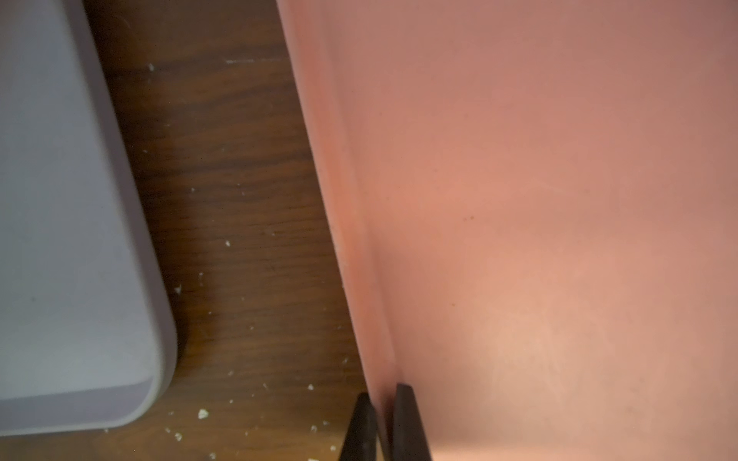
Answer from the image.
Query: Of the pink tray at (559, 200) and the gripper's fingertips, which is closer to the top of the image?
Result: The pink tray at (559, 200) is nearer the top of the image than the gripper's fingertips.
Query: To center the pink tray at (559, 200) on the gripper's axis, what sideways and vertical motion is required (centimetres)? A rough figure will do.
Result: In the gripper's frame, pointing the fingers straight at the pink tray at (559, 200) calls for a shift of 6 centimetres to the right and 6 centimetres up.
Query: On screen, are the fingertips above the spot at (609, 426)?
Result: Yes.
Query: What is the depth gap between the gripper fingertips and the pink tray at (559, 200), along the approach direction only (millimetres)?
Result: Approx. 16 millimetres.
